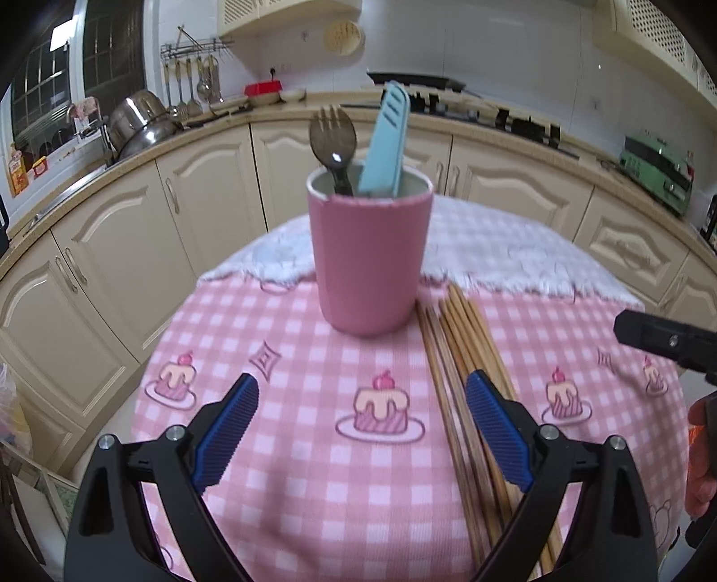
<question>Give an estimate of the distance between the white fringed cloth near [493, 251] and the light blue utensil near [386, 143]. Tell me briefly.</question>
<answer>Around 186 mm.</answer>
<question>How far does the camera sit from the white fringed cloth near [493, 251]? Tell me briefly.</question>
<answer>I'd say 292 mm.</answer>
<question>closer one? the surface at [190, 250] / the light blue utensil near [386, 143]
Tell me briefly.</question>
<answer>The light blue utensil near [386, 143] sits closer.</answer>
<question>Depth to the dark spork near [334, 143], please. Tell me briefly.</question>
<answer>Maybe 171 mm.</answer>
<question>So which is further, the surface at [485, 241] or the pink cup near [370, 260]? Tell me briefly.</question>
<answer>That's the surface at [485, 241].</answer>
<question>Measure the pink cup near [370, 260] to the dark spork near [334, 143], straight line. Tell me briefly.</question>
<answer>Around 90 mm, point to point.</answer>
